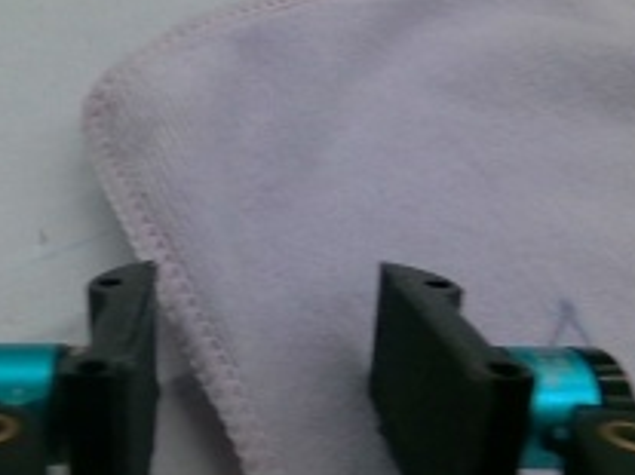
Need depth of the towel at (228, 366) from the camera. (in centimeters)
Answer: 9 centimeters
Which one's nearer, pixel (246, 467) or pixel (446, 44)?
Answer: Pixel (246, 467)
Give me the range from the camera to pixel (593, 295). (in centimeters)
Answer: 11 centimeters
What's farther from the viewpoint: pixel (624, 68) or pixel (357, 142)?
Answer: Pixel (624, 68)
Hey, which is nearer the camera, pixel (65, 304) or pixel (415, 372)?
Answer: Pixel (415, 372)
The towel at (228, 366) to pixel (446, 44), how far? (in centimeters)
Answer: 10 centimeters
